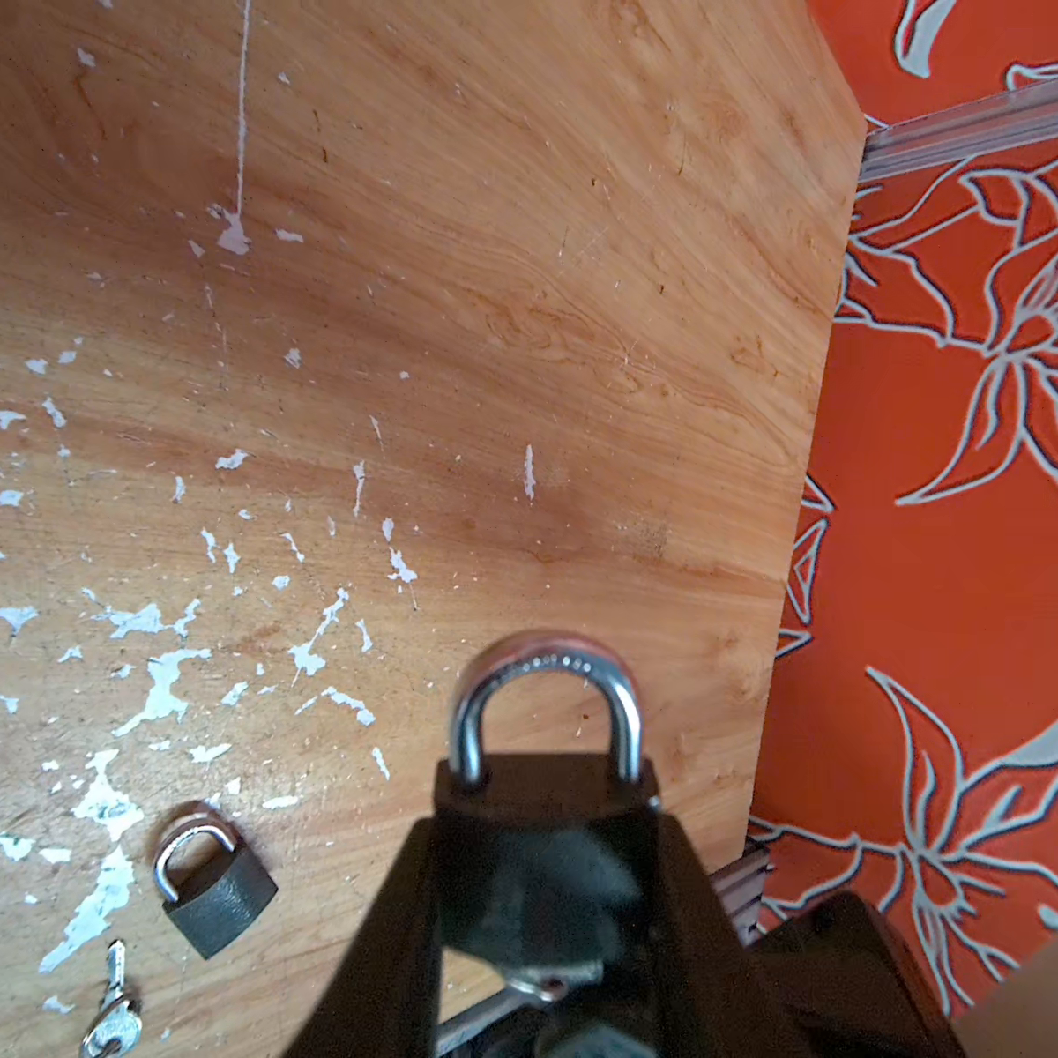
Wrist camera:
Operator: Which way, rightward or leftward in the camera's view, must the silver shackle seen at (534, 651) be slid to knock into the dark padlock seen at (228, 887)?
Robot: leftward
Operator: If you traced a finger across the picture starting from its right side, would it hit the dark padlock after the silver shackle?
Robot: yes
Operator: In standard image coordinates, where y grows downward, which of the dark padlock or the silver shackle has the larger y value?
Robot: the dark padlock
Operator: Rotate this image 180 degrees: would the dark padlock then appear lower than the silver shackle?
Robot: no
